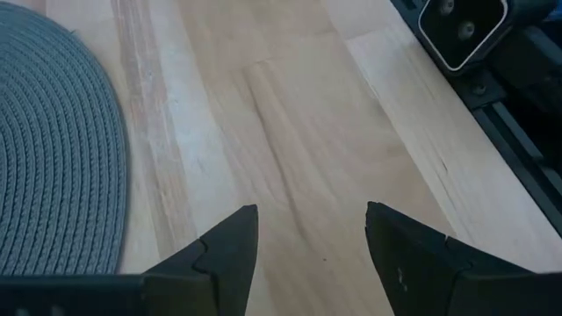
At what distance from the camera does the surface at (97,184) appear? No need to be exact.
0.15 metres.
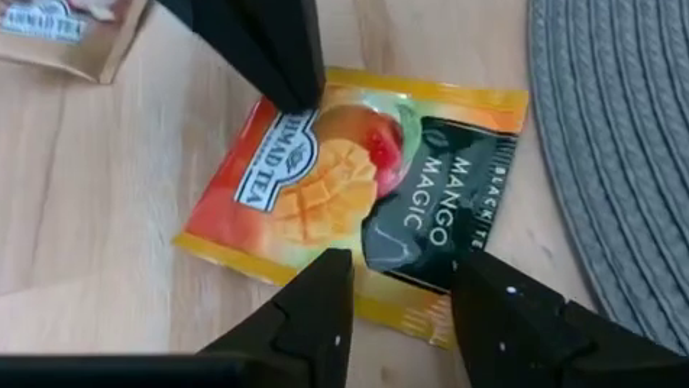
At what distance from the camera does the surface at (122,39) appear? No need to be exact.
0.16 metres.
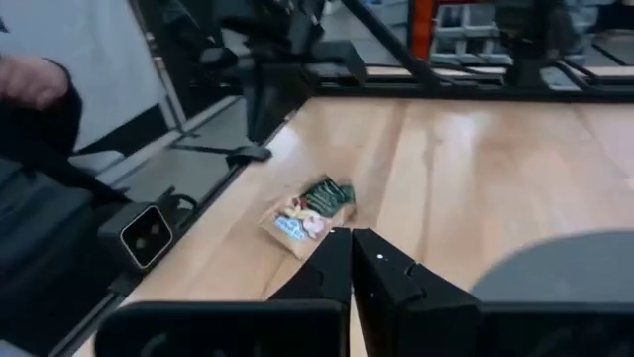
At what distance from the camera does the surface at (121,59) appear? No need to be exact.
2.15 metres.
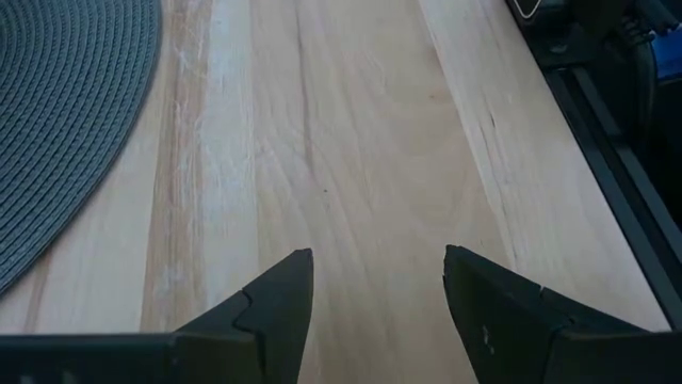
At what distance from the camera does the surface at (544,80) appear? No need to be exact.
0.16 metres.
